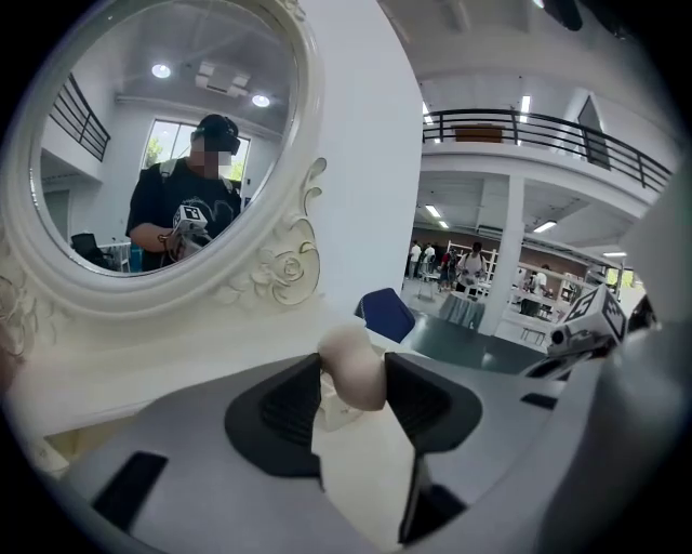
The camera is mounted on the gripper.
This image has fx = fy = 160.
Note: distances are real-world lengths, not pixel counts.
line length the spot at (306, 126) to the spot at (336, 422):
491 mm.
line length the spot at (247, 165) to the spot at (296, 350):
307 mm.
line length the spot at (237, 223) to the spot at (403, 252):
809 mm.
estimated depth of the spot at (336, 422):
184 mm.
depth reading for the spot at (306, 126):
234 mm.
